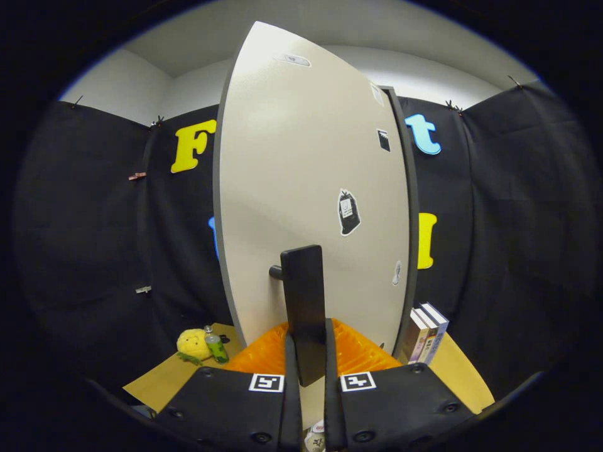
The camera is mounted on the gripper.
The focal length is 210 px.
Where along the depth axis is the yellow plush toy at (193, 343), counting from the camera? Answer in cm. No need to be exact. Tell me briefly.
Somewhere near 55 cm.

Where along the depth axis is the spot at (419, 172), counting from the camera? Answer in cm. No need to be exact. Tell me briefly.
Somewhere near 84 cm.

Where along the depth axis is the spot at (166, 292), counting from the camera? Answer in cm. No need to be exact. Tell me briefly.
Somewhere near 90 cm.

Where along the depth axis is the spot at (159, 252), counting from the camera? Answer in cm. No need to be exact. Tell me briefly.
Somewhere near 92 cm.

Where along the depth axis is the spot at (421, 95), counting from the camera? Answer in cm. No need to be exact. Tell me briefly.
Somewhere near 80 cm.

